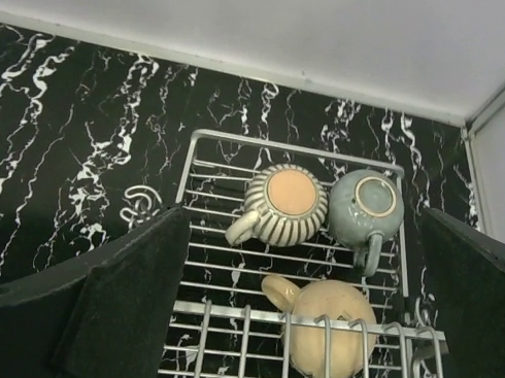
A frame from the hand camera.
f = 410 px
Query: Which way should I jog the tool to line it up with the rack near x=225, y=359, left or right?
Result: left
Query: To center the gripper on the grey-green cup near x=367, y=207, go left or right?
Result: right
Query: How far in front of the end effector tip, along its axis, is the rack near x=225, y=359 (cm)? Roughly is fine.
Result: 5 cm
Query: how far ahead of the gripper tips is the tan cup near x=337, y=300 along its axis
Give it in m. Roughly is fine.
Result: 0.08 m
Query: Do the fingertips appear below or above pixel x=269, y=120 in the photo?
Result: below
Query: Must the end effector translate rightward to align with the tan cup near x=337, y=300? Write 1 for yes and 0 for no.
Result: 1
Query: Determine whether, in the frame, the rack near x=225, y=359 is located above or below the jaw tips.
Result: below
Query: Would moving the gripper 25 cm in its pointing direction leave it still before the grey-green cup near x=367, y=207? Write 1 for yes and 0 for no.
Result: 0
